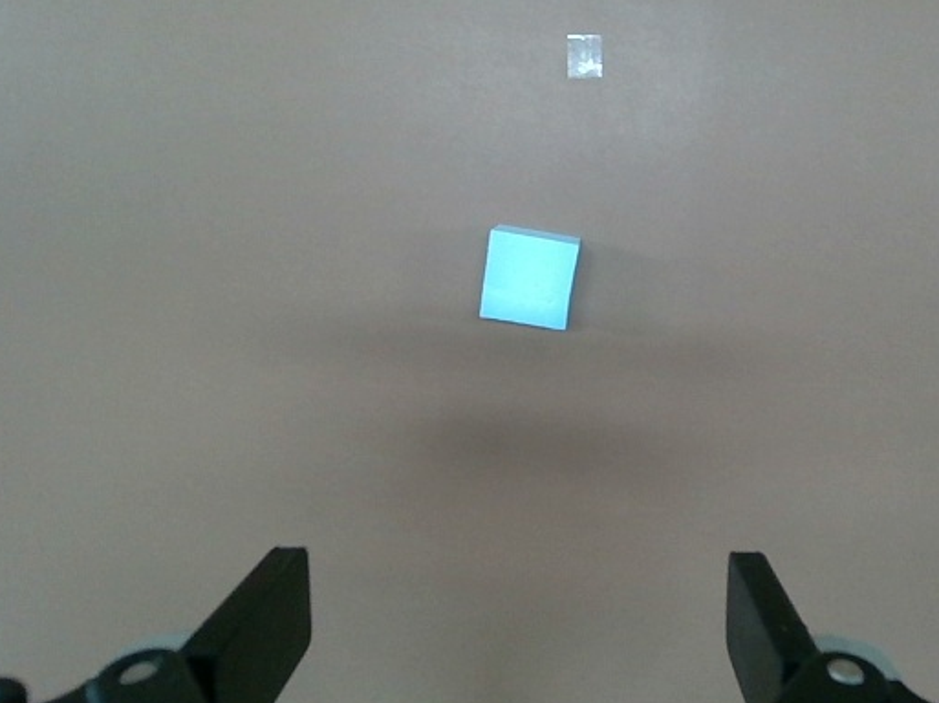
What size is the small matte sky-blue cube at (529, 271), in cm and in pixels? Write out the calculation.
True size ≈ 6.2 cm
Opposite edges: (521, 322), (536, 232)
Size in pixels = √((536 - 521)² + (322 - 232)²) = 91 px
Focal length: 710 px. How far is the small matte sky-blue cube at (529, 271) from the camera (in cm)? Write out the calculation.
Depth = focal length · true size / size in pixels = 710 · 6.2 / 91 = 48.4 cm
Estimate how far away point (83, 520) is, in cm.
57.4
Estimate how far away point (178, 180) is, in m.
0.529
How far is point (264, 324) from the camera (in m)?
0.547
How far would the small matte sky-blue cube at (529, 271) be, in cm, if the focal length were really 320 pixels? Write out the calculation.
Depth = focal length · true size / size in pixels = 320 · 6.2 / 91 = 21.8 cm
